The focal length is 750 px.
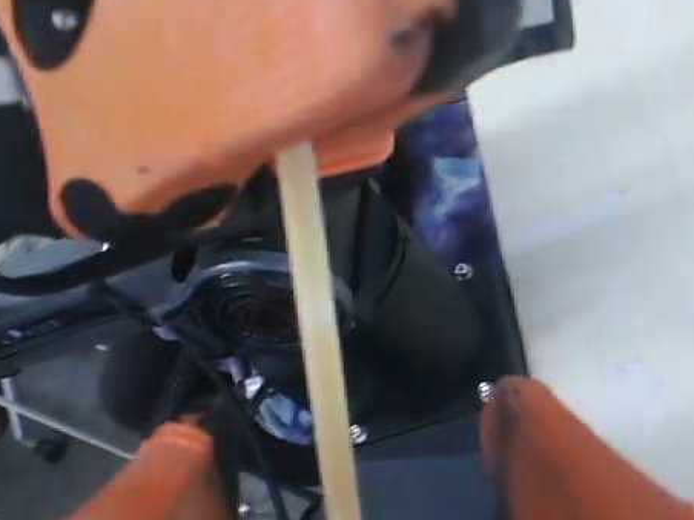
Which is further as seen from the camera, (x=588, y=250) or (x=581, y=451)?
(x=588, y=250)

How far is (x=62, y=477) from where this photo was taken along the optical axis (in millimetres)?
1833

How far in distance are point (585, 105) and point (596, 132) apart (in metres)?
0.03

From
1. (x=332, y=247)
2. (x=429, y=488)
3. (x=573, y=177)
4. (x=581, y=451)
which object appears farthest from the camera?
(x=573, y=177)

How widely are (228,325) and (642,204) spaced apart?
0.22 m

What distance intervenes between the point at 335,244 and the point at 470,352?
0.366 feet

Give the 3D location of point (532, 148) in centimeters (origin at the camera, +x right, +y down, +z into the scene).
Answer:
(10.9, -6.6, 44.5)

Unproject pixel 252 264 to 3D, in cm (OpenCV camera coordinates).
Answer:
(-3.2, 0.2, 25.9)

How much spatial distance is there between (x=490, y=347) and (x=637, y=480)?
0.28m

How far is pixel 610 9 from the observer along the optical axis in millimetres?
476

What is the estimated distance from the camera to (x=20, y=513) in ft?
6.06

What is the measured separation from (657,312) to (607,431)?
60 mm

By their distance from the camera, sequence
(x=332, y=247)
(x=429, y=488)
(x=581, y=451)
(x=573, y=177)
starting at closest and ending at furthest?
(x=581, y=451) → (x=332, y=247) → (x=429, y=488) → (x=573, y=177)

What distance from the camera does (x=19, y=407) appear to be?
1198 mm

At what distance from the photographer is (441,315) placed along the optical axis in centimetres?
33.6

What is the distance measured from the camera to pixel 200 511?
99 millimetres

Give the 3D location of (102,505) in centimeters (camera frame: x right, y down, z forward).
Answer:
(-2.7, 2.7, 8.5)

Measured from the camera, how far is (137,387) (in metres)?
0.93

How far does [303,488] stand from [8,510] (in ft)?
5.76

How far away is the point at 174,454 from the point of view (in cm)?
9.5

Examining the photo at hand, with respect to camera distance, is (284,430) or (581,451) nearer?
(581,451)

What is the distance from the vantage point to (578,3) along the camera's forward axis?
0.50 meters

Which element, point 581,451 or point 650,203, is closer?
point 581,451
